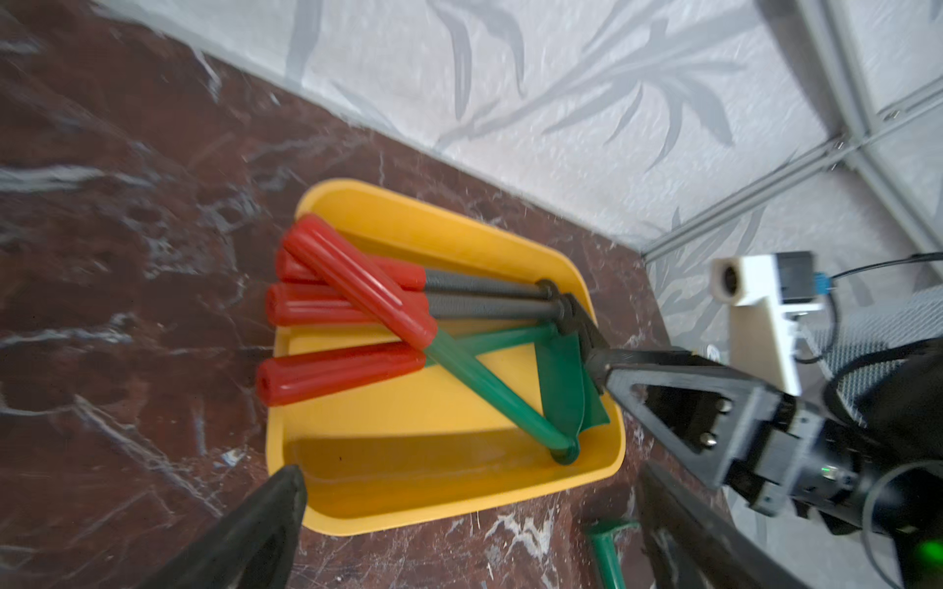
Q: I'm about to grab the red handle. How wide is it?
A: 2.7 centimeters
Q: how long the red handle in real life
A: 11.3 centimeters
